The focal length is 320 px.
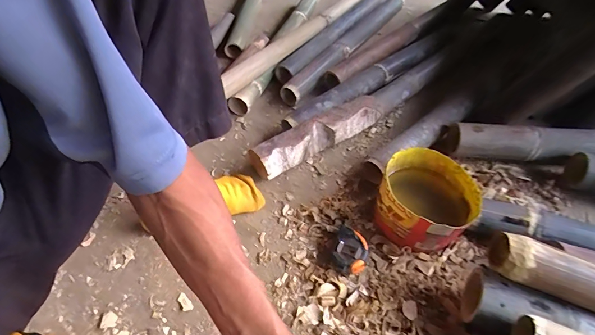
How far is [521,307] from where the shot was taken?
0.40 m

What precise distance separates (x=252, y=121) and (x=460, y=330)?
22.32 inches

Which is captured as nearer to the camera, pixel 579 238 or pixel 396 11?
pixel 579 238

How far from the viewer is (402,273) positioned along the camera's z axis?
0.52m

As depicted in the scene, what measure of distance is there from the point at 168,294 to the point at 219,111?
0.30m

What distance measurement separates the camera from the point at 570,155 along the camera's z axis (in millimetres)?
593

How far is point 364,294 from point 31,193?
0.45 metres

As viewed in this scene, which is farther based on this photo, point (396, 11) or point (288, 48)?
point (396, 11)

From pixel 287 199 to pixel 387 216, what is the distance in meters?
0.19

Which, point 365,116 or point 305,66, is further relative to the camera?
point 305,66

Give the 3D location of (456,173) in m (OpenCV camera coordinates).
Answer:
(0.269, 0.010, 0.543)

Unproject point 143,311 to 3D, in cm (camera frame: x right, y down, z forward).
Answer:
(-23.4, 21.8, 48.7)

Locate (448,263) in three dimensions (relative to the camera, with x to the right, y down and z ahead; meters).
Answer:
(0.247, 0.156, 0.525)

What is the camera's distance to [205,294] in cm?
24.9

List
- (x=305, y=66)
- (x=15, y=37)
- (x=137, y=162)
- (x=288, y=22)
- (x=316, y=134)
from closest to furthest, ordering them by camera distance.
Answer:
(x=15, y=37), (x=137, y=162), (x=316, y=134), (x=305, y=66), (x=288, y=22)

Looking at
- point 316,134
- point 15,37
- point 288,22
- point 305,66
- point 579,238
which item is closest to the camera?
point 15,37

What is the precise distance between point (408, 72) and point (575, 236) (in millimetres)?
460

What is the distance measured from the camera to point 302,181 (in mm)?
649

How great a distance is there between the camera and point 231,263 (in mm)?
249

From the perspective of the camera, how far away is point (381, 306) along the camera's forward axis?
0.48 metres

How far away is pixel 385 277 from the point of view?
1.683 ft

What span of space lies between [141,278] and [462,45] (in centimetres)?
85.4

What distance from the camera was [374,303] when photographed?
48.6 cm
